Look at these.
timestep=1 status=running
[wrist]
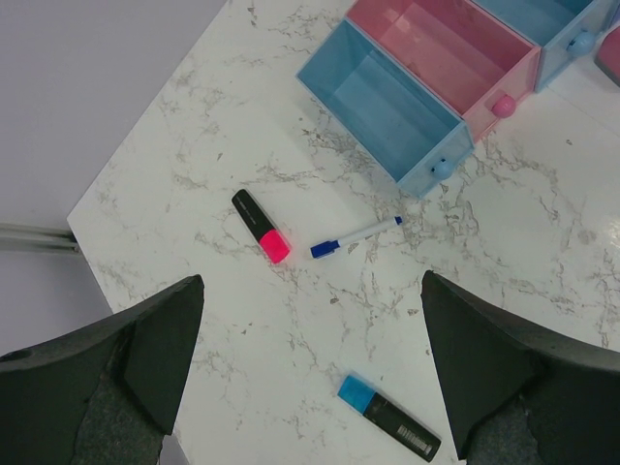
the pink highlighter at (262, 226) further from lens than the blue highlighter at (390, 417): Yep.
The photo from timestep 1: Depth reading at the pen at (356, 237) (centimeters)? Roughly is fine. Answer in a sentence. Along the camera's viewing axis, the pen at (356, 237) is 41 cm out.
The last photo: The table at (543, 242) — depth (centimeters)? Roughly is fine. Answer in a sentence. As far as I can tell, the table at (543, 242) is 34 cm from the camera.
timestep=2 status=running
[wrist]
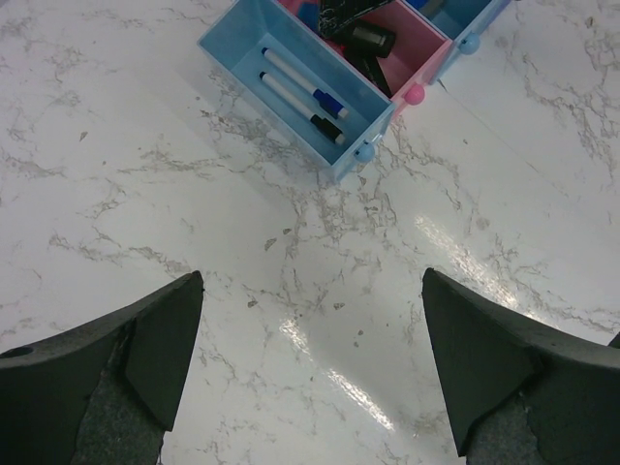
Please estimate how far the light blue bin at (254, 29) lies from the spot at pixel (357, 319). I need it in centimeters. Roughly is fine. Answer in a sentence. The direct distance between the light blue bin at (254, 29) and the spot at pixel (357, 319) works out to 30 cm.
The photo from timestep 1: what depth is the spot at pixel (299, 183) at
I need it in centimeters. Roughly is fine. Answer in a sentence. Along the camera's viewing axis, the spot at pixel (299, 183) is 45 cm out.
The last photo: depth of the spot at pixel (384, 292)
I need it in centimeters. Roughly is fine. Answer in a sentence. The camera sees the spot at pixel (384, 292) at a depth of 37 cm.
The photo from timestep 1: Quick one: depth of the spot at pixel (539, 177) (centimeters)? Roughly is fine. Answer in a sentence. The spot at pixel (539, 177) sits 34 cm from the camera.
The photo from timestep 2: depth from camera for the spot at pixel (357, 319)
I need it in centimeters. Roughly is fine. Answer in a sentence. The spot at pixel (357, 319) lies at roughly 37 cm from the camera.
